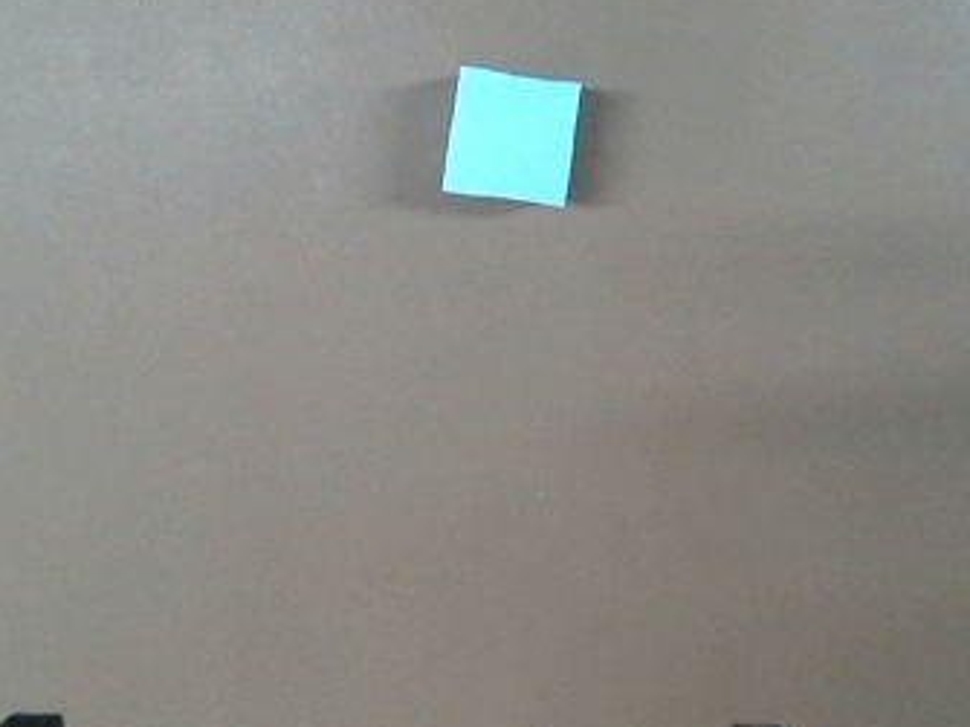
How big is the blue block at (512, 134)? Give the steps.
Actual size ≈ 5.7 cm
Edge pixels: (503, 198), (521, 77)
Size in pixels = sqrt((521 - 503)^2 + (198 - 77)^2) = 122 px
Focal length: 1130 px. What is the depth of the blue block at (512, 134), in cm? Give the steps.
Depth = focal length * actual size / size in pixels = 1130 * 5.7 / 122 = 52.8 cm
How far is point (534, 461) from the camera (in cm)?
62.6
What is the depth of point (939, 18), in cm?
57.3
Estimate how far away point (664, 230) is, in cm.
60.0
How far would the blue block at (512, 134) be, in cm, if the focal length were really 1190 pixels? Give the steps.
Depth = focal length * actual size / size in pixels = 1190 * 5.7 / 122 = 55.6 cm
